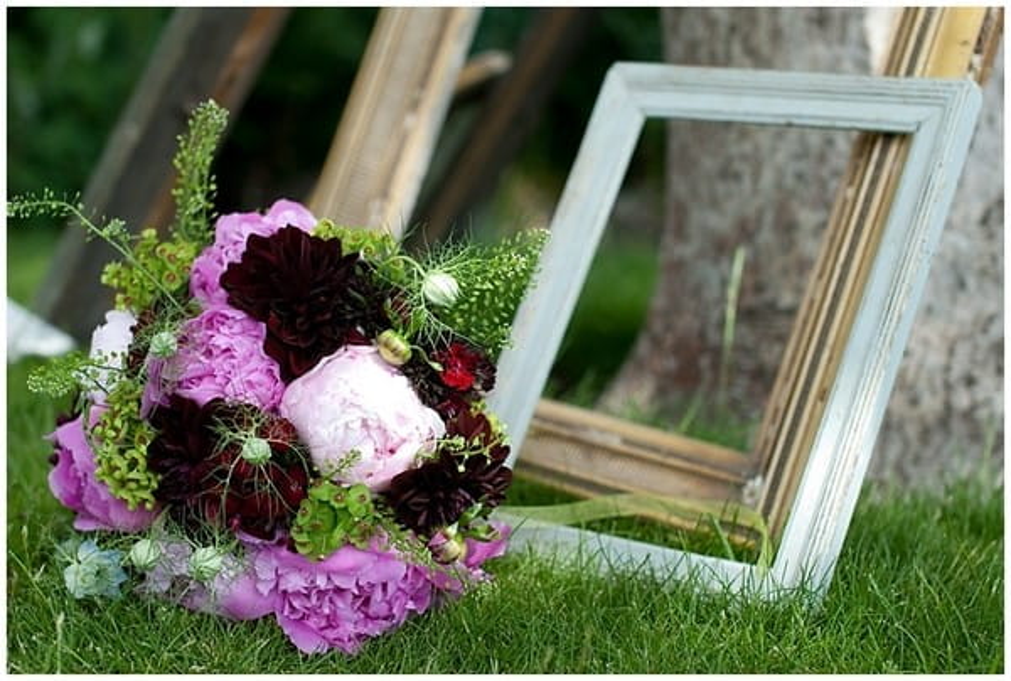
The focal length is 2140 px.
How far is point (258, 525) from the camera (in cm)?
128.0
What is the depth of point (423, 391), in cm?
130.7
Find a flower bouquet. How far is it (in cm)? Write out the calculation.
Position in the image: (282, 417)
Edges: (44, 366), (504, 482)
Size in pixels = √((504 − 44)² + (482 − 366)²) = 474 px
Actual size ≈ 28.8 cm
Distance = focal length × actual size ÷ size in pixels = 2140 × 28.8 ÷ 474 = 130.0 cm
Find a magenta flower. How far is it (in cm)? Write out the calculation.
Position in the image: (344, 590)
Edges: (213, 611), (486, 577)
Size in pixels = √((486 − 213)² + (611 − 577)²) = 275 px
Actual size ≈ 16.6 cm
Distance = focal length × actual size ÷ size in pixels = 2140 × 16.6 ÷ 275 = 129.2 cm
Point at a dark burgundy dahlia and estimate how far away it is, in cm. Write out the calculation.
Position in the image: (304, 297)
Edges: (231, 263), (371, 332)
Size in pixels = √((371 − 231)² + (332 − 263)²) = 156 px
Actual size ≈ 9.4 cm
Distance = focal length × actual size ÷ size in pixels = 2140 × 9.4 ÷ 156 = 128.9 cm
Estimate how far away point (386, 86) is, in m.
1.80
